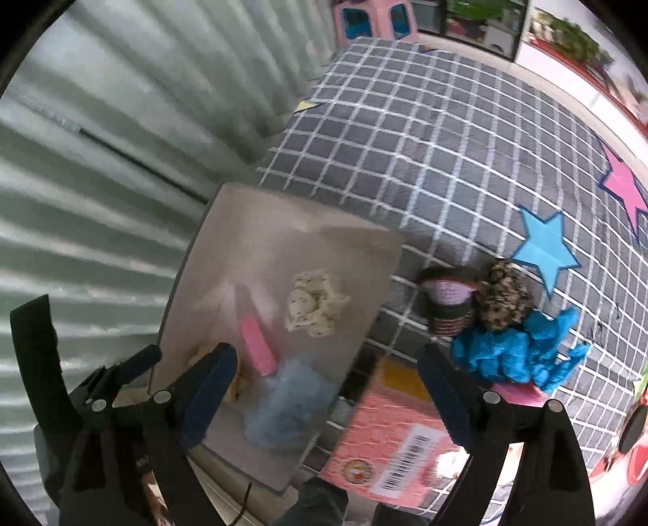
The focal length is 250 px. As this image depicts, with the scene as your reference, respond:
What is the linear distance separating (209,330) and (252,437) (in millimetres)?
158

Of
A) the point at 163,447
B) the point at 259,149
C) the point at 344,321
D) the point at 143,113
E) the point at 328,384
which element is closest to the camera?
the point at 163,447

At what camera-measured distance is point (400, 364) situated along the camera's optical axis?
261 mm

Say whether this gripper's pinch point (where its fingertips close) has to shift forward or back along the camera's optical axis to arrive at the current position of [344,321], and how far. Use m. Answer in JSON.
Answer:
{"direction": "forward", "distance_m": 0.156}

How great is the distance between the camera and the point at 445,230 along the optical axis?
0.27 meters

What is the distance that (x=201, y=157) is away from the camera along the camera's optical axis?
730 millimetres

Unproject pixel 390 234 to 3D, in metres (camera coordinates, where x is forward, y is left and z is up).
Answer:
(0.207, -0.054, 0.036)

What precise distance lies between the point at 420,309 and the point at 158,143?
80.1 cm

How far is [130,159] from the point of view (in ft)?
1.57

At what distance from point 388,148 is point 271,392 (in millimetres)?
340

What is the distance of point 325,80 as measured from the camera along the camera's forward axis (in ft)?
1.14

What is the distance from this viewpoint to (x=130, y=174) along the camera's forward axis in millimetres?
500

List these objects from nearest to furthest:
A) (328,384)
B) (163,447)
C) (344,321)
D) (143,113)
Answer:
1. (163,447)
2. (328,384)
3. (344,321)
4. (143,113)

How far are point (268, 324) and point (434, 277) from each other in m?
0.20

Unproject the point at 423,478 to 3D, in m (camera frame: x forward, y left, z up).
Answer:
(0.113, -0.063, -0.131)

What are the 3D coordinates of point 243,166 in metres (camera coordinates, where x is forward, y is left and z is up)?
(0.898, 0.334, 0.442)

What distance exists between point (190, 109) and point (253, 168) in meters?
0.43

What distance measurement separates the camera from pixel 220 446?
0.21m

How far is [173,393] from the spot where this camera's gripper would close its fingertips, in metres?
0.08

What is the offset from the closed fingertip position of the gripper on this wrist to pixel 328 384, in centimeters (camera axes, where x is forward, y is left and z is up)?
(12.0, -0.1, -7.9)

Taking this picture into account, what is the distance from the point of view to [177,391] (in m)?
0.07

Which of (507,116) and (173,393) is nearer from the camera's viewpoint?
(173,393)

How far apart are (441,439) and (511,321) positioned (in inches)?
6.78

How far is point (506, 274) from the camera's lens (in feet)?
0.70

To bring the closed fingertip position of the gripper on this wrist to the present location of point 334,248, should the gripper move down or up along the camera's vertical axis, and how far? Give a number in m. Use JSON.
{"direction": "up", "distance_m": 0.070}

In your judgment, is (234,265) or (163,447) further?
(234,265)

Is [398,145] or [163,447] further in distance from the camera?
[398,145]
